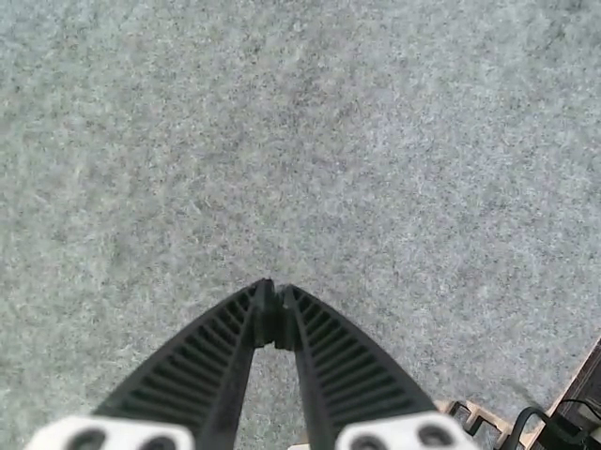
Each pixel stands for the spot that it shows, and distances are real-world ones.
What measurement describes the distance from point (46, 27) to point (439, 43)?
231 millimetres

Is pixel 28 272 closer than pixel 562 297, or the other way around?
pixel 562 297

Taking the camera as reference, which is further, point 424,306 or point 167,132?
point 167,132

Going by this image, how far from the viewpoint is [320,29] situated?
0.239 meters

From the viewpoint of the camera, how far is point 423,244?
0.224 metres

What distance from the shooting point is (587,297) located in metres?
0.215

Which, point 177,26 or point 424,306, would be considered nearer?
point 424,306

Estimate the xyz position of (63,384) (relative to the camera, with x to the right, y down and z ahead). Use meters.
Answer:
(-0.137, 0.089, 0.237)

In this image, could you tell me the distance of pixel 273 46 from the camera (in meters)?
0.240

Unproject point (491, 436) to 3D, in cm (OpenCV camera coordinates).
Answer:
(9.2, 10.6, 21.4)

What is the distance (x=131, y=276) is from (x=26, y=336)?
0.231 ft

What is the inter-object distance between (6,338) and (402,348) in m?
0.223

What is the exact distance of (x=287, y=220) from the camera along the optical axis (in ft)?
0.760

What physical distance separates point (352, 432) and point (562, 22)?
0.808 ft

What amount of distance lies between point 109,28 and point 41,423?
0.752 ft

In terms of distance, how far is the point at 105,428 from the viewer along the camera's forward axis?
72mm

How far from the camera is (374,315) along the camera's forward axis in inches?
8.81

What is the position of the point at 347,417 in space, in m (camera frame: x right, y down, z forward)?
(0.007, 0.037, 0.081)

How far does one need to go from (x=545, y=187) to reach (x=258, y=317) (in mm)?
178

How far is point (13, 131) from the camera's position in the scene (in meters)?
0.250

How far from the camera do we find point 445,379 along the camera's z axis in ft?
0.715
